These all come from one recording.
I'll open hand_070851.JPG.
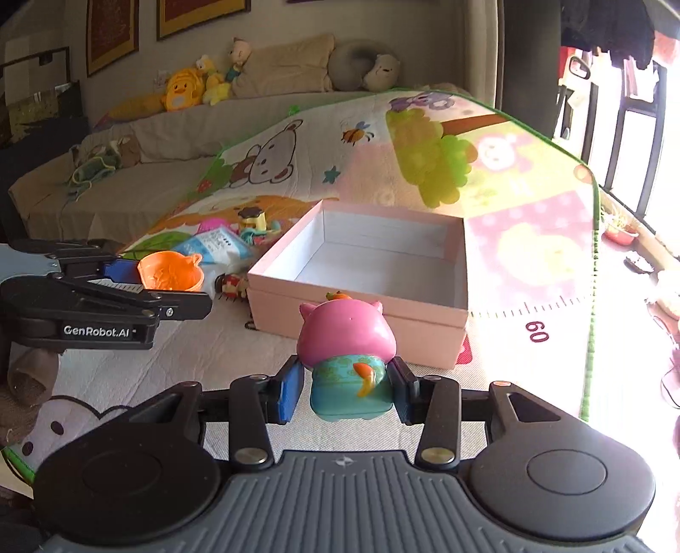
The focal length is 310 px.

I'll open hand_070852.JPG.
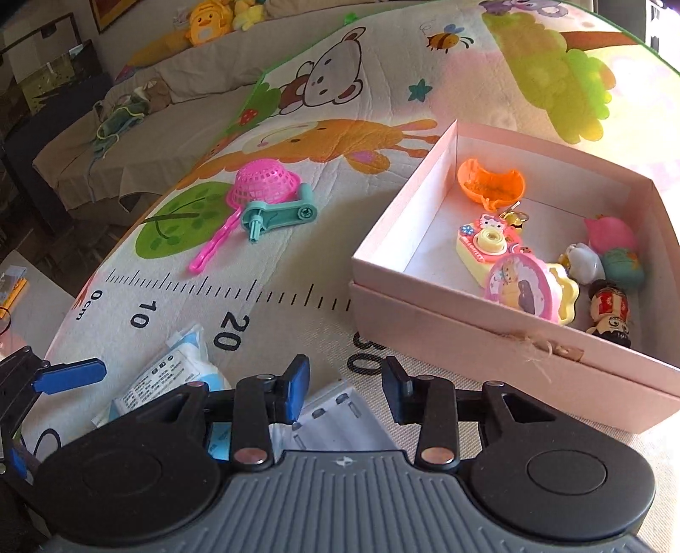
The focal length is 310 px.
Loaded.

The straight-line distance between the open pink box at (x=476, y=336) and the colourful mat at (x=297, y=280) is fourteen centimetres.
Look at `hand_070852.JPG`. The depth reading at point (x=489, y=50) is thirty-three centimetres.
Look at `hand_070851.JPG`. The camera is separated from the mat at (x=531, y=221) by forty-two centimetres.
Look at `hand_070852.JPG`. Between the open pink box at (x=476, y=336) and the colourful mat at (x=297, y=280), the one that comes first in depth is the open pink box.
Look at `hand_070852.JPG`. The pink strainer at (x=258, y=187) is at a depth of thirty centimetres.
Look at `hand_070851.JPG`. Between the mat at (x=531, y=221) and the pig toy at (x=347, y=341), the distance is forty-three centimetres.
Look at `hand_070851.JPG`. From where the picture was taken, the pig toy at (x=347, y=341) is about twelve centimetres away.
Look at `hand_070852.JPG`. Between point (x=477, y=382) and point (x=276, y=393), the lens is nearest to point (x=276, y=393).
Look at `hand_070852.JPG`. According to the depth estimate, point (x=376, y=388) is seventeen centimetres from the camera.
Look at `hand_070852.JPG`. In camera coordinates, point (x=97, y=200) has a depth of one hundred twelve centimetres.
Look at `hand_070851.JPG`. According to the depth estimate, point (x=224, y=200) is sixty-seven centimetres from the camera.
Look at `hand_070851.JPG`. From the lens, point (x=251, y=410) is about seven centimetres away.
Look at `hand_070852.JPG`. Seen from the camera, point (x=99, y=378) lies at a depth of seventeen centimetres.
